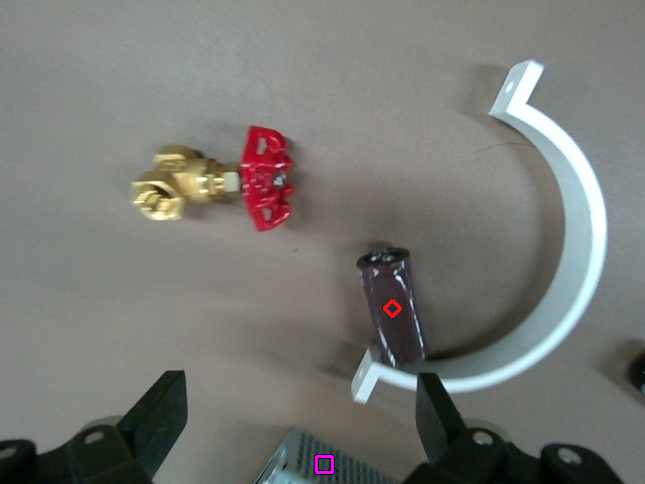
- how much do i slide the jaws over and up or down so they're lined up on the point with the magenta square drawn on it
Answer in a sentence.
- The move is 0.9 cm to the right and 8.3 cm down.
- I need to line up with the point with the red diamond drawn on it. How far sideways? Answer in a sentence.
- It comes to 4.7 cm to the right.
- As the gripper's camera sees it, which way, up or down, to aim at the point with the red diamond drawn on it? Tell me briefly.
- Looks like up.
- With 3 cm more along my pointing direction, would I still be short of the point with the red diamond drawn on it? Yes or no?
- Yes.
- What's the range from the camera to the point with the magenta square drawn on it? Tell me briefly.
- About 24.7 cm from the camera.
